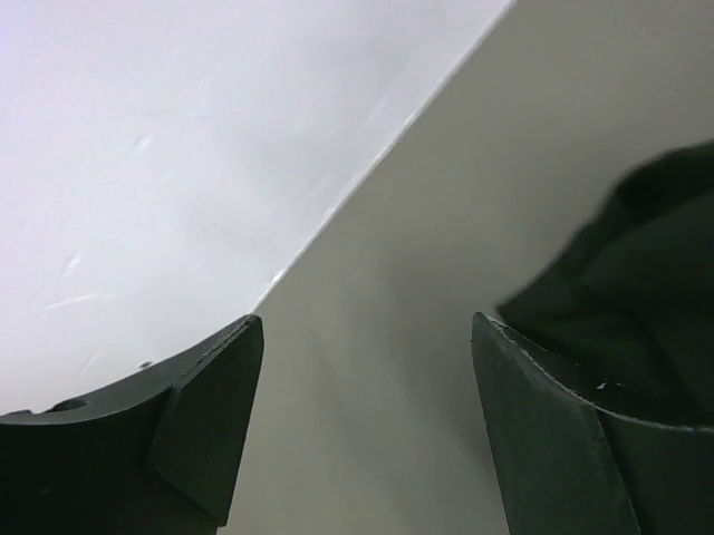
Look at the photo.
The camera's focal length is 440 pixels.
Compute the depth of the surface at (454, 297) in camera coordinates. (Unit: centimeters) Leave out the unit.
16.6

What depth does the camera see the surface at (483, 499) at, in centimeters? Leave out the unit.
14.0

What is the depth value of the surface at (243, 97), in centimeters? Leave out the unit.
17.1

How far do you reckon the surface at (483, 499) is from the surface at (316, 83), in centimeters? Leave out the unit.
16.7

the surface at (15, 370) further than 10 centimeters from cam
Yep

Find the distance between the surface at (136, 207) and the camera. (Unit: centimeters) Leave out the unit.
18.5

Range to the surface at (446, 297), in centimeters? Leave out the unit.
16.9

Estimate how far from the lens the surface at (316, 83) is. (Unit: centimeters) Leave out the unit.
17.9

